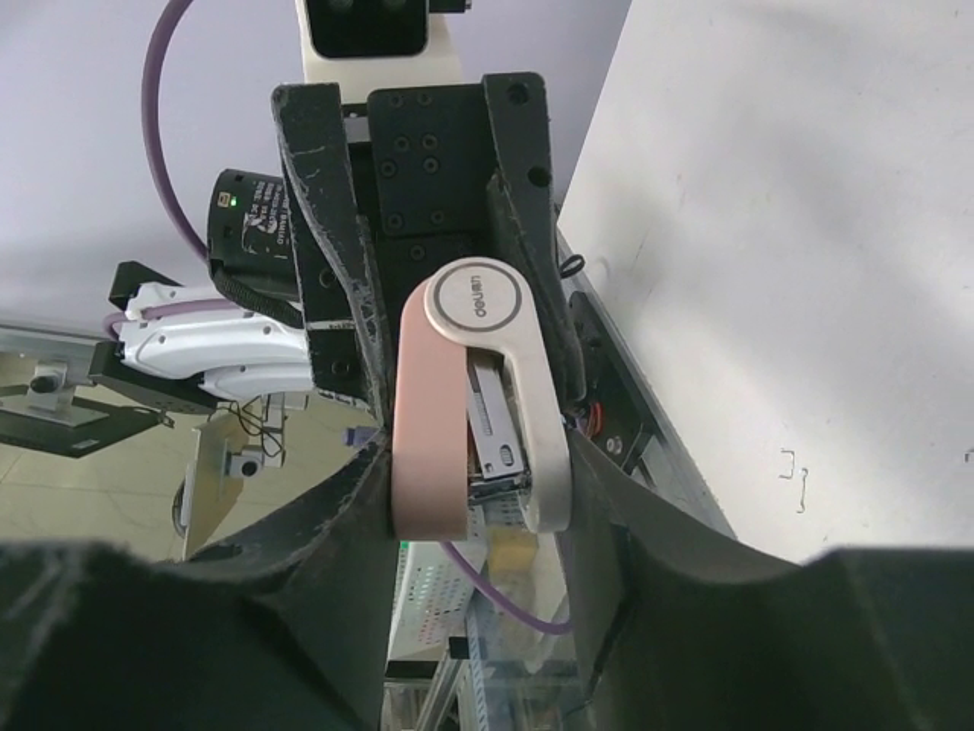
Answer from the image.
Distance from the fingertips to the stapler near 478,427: 2.2 centimeters.
